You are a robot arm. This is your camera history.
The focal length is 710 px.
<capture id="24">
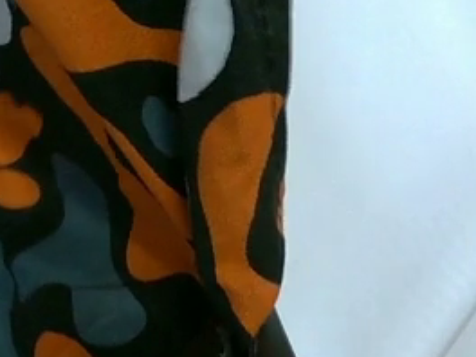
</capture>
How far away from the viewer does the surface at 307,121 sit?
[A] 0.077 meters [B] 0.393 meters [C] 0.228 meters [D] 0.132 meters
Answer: B
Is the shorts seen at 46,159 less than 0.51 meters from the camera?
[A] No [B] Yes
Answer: B
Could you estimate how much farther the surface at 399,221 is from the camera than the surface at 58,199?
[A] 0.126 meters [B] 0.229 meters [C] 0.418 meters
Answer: B
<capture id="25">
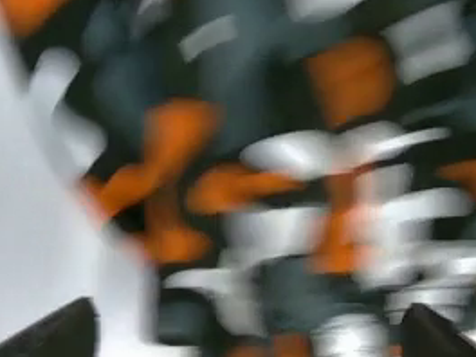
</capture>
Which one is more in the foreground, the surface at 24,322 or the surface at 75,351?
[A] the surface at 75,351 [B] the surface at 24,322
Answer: A
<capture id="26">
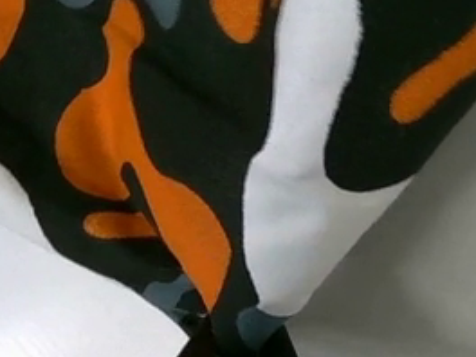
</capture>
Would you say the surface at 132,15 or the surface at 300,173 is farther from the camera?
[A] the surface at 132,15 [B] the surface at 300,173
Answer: A
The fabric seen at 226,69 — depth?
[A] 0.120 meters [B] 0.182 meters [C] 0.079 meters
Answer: A
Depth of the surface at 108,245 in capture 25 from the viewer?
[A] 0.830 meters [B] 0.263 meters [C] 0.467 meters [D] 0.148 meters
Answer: B
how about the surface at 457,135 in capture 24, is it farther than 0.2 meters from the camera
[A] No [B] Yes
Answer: B
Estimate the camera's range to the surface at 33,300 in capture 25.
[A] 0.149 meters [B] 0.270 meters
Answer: B
